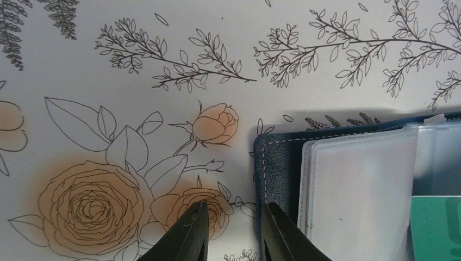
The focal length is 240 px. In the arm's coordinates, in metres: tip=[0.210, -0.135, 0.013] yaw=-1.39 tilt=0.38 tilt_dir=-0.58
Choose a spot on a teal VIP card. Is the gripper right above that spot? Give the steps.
Teal VIP card: at (436, 209)
Going straight down, the gripper lands at: (230, 204)
Error right in the image ~ 0.094 m
Error up in the image ~ -0.007 m
Image right, in the arm's axes = (cos(yaw), sin(yaw)) = (cos(-1.39), sin(-1.39)) = (0.180, -0.984)
Image up, in the arm's axes = (-sin(yaw), cos(yaw)) = (0.984, 0.180)
Move = error right * image right + error up * image up = 0.094 * (0.180, -0.984) + (-0.007) * (0.984, 0.180) = (0.010, -0.094) m
New position = tip + move = (0.210, -0.135) + (0.010, -0.094) = (0.220, -0.229) m
Length of the move = sqrt(0.010**2 + (-0.094)**2) = 0.095 m
Lined up (within 0.02 m)? 0.095 >= 0.02, so no
